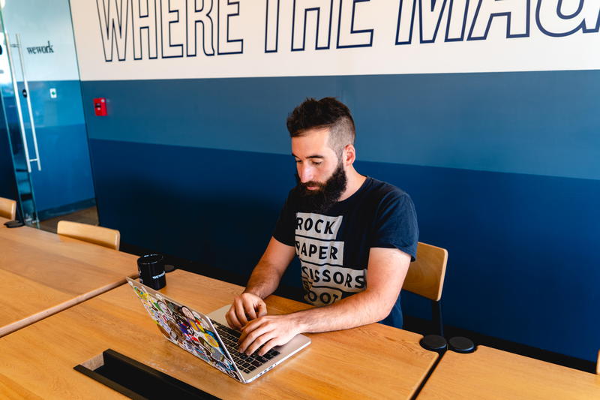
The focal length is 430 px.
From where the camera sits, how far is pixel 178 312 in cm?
102

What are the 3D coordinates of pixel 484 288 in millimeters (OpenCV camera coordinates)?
(1028, 492, 2387)

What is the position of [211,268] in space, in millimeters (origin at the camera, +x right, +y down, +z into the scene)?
(-708, 544, 3422)

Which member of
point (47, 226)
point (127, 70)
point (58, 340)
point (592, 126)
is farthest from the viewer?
point (47, 226)

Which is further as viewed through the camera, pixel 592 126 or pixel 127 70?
pixel 127 70

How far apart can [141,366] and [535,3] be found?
2.14m

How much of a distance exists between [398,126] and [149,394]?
1.87 meters

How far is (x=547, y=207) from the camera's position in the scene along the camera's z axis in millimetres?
2129

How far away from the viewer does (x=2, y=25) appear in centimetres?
393

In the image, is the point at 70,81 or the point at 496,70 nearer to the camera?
the point at 496,70

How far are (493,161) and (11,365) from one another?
2.15 m

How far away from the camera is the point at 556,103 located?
2.02 meters

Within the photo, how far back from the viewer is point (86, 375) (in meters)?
1.08

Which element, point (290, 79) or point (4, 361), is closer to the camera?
point (4, 361)

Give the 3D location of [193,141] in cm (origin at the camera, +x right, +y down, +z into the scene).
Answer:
(-80, -44, 322)

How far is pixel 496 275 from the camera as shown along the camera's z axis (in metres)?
2.34

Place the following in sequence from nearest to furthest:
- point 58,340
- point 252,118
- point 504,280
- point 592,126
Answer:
point 58,340 < point 592,126 < point 504,280 < point 252,118

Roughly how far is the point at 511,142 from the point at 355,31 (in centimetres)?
103

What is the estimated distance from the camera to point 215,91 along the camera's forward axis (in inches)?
119

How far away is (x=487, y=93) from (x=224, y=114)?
171 centimetres

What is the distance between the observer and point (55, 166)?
15.5ft

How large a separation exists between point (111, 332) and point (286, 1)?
6.94ft

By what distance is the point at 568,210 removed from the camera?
209cm
